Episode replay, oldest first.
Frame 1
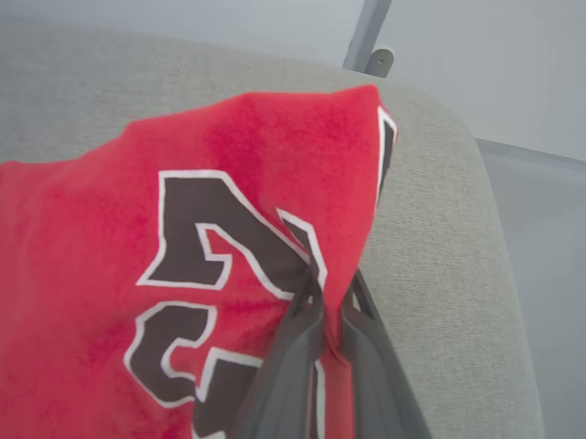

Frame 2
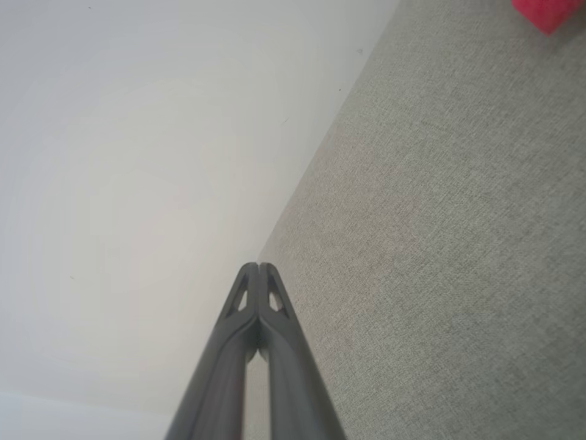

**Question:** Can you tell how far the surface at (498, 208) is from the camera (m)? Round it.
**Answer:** 0.16 m.

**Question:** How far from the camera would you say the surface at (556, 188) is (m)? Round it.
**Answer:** 0.14 m.

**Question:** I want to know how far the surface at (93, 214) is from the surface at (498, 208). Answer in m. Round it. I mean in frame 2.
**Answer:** 0.60 m.

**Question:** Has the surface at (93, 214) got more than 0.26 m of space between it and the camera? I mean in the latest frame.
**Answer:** Yes.

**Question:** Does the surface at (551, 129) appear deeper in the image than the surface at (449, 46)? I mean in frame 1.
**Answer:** Yes.

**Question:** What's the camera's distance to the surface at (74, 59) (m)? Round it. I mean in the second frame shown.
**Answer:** 0.39 m.

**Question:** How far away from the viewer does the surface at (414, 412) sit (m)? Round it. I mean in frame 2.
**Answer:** 0.16 m.

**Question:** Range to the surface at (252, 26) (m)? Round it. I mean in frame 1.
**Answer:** 0.42 m.

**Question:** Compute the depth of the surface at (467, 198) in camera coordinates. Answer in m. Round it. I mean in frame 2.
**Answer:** 0.18 m.

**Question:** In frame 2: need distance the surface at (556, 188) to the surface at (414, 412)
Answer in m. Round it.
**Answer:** 0.13 m.

